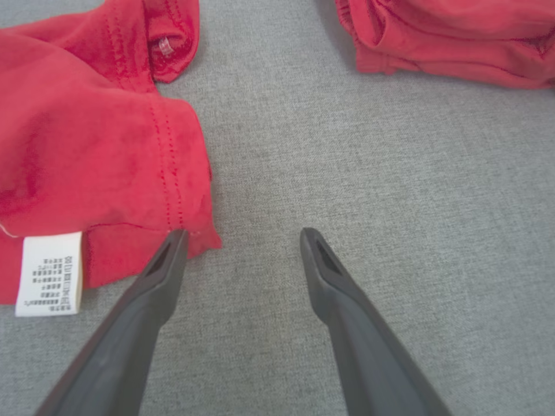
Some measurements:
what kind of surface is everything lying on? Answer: it's all on a flat grey surface that looks like woven fabric.
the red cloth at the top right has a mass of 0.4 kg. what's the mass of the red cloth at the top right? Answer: its mass is 0.4 kg.
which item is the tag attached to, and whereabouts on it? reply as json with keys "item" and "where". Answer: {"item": "the red cloth on the left", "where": "near its lower edge"}
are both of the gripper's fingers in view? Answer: yes, both are
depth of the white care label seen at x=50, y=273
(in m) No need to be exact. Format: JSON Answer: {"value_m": 0.10}
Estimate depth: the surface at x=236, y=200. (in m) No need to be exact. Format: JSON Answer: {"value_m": 0.14}
